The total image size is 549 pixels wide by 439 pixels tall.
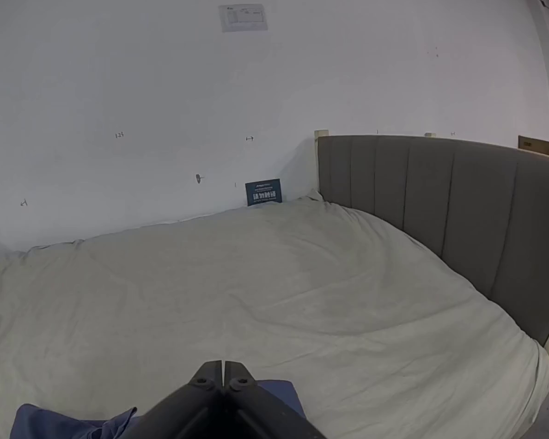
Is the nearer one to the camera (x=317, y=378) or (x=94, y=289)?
(x=317, y=378)

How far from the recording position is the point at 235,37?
3.544 feet

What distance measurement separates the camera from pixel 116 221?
1.136m

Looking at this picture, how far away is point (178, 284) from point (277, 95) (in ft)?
3.348

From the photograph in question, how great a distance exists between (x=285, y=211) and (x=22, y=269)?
3.778ft

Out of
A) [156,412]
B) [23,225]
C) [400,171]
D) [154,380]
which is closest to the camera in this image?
[156,412]

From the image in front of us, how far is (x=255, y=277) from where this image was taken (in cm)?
60.7

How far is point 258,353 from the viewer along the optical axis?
0.385 metres

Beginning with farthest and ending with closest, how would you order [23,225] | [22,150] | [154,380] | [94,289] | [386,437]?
[23,225], [22,150], [94,289], [154,380], [386,437]

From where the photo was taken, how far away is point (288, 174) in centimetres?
133.3

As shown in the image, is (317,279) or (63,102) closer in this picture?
(317,279)

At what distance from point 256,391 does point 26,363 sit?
1.857 ft

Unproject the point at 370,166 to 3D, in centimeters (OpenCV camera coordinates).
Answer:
(31.8, -17.7, 83.3)

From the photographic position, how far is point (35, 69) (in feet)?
2.623

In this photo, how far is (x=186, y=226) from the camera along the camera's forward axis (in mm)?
1041

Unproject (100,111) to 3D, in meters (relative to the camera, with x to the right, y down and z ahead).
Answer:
(-0.785, -0.539, 0.988)

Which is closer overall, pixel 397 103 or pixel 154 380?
pixel 154 380

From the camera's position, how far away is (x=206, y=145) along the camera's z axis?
1.184m

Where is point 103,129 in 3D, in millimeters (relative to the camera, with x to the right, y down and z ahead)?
(-778, -451, 1015)

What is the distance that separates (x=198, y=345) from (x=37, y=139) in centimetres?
131.8

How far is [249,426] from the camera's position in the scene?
6.0cm

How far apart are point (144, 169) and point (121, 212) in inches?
9.67

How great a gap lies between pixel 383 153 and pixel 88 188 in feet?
4.143
